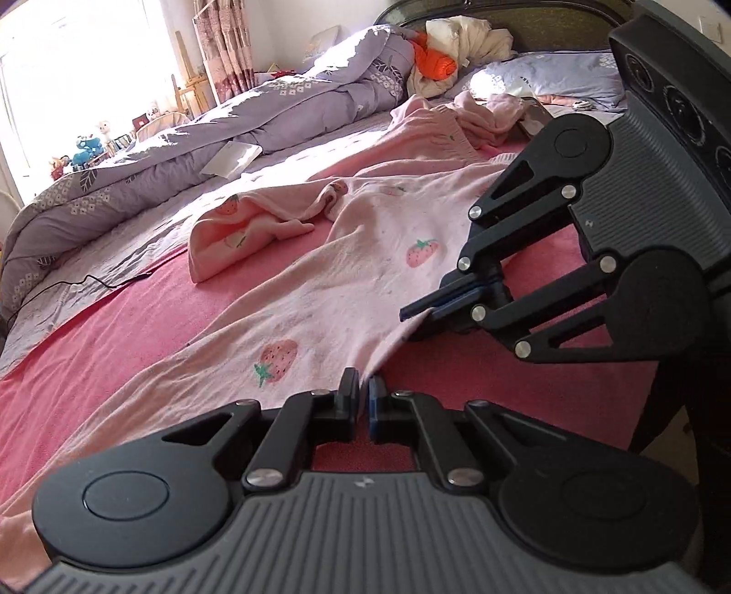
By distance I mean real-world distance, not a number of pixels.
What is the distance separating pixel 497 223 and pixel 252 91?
3.715 feet

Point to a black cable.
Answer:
[137,278]

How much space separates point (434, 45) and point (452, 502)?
147.6cm

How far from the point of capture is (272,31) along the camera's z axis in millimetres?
1988

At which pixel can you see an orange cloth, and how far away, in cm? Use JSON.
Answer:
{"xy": [432, 60], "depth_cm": 106.0}

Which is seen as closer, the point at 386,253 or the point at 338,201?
the point at 386,253

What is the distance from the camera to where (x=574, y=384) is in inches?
5.96

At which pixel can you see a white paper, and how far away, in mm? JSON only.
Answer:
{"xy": [233, 158], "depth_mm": 827}

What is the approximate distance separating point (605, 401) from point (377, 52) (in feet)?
4.430

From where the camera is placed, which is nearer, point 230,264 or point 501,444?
point 501,444

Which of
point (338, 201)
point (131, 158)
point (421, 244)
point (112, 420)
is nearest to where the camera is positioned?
point (112, 420)

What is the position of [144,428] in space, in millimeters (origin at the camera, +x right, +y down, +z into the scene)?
(-151, 88, 182)

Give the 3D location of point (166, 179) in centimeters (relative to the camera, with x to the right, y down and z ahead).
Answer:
(-57.9, -34.1, 81.7)

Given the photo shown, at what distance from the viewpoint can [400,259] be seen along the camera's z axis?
270 millimetres

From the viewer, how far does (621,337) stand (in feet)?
0.334

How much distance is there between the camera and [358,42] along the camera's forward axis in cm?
103.7

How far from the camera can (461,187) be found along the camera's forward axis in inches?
13.29

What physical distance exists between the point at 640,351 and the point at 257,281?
0.310 meters

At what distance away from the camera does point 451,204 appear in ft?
1.041

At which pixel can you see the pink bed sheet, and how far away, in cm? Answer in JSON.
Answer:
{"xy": [137, 320], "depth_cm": 32.2}

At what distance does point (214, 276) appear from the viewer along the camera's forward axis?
354mm

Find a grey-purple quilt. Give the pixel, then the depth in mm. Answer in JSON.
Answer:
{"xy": [137, 183], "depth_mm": 776}
